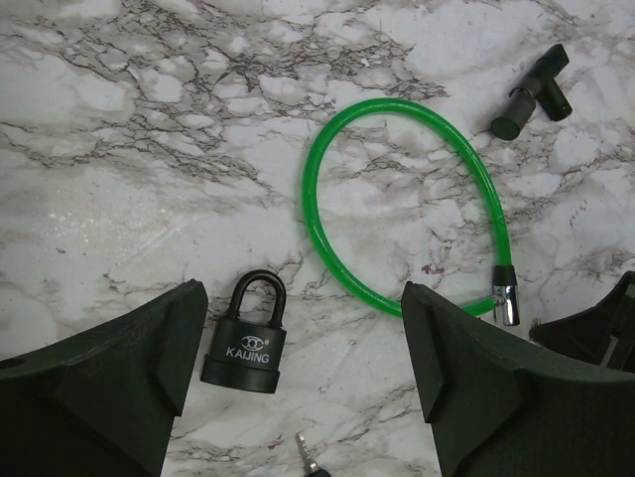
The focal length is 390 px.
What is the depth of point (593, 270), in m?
0.44
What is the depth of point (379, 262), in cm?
34.9
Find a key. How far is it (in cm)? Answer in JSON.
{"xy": [301, 441], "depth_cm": 32.2}
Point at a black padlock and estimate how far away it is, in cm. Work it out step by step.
Location: (245, 350)
Endpoints: (237, 388), (266, 270)
Apparent span = √((266 - 237)² + (388 - 270)²) = 122 px
Actual span ≈ 8.8 cm
Distance from the camera = focal length × actual span / apparent span = 390 × 8.8 / 122 = 28.1 cm
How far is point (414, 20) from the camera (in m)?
0.37
